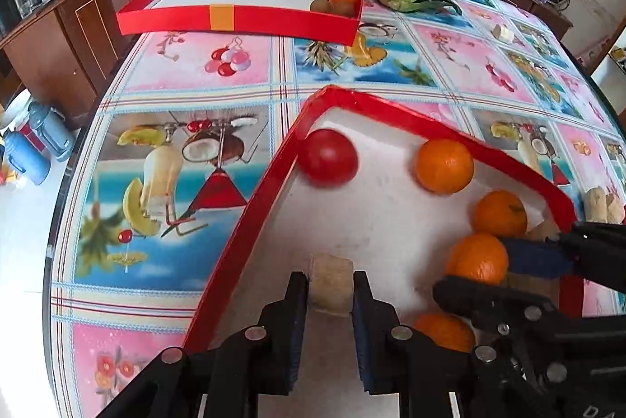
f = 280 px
**Starting a slow downward pan at the top of the picture, which would a viewer see before the other: the tomato at <327, 154> or the pale fruit chunk at <332, 273>?
A) the tomato
B) the pale fruit chunk**
A)

**Cropping away the lower part of the picture bit by bit, which of the pale fruit chunk at <332, 273> or the tomato at <327, 154> is the last to remain?
A) the pale fruit chunk
B) the tomato**
B)

